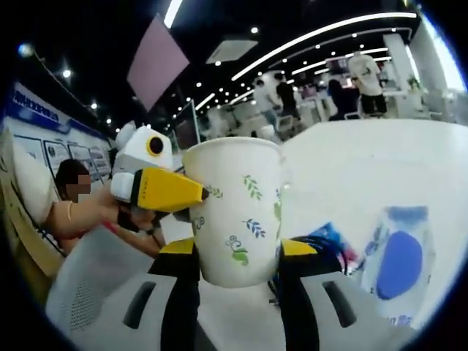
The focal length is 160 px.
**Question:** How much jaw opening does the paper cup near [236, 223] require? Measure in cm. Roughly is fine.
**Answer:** 5

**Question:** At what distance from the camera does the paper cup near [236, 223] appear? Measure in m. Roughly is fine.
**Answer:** 0.08

